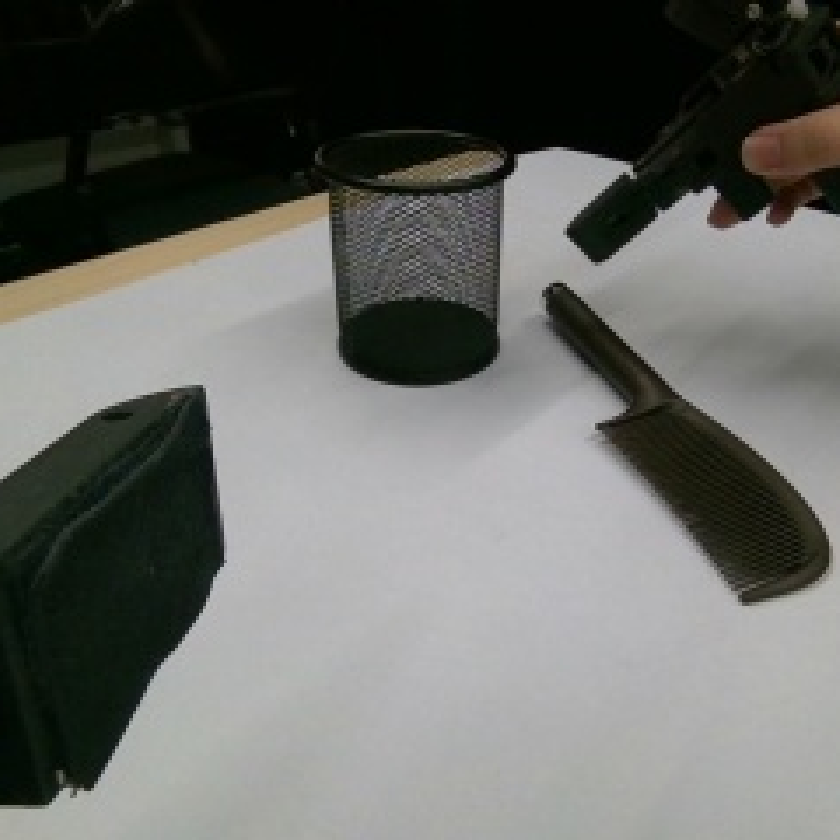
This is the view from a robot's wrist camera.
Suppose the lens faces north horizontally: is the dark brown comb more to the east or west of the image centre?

east

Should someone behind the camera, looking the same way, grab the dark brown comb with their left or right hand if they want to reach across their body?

left

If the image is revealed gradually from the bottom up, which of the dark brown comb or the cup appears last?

the cup

